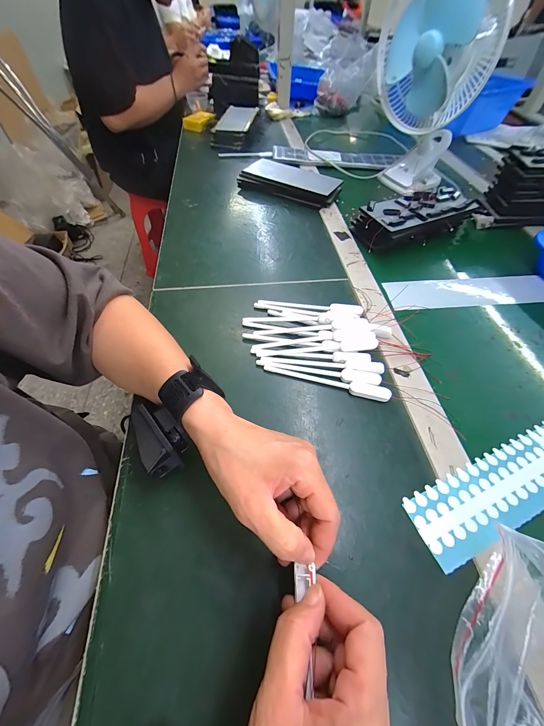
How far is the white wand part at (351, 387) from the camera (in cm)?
31.6
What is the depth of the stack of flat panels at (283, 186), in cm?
59.2
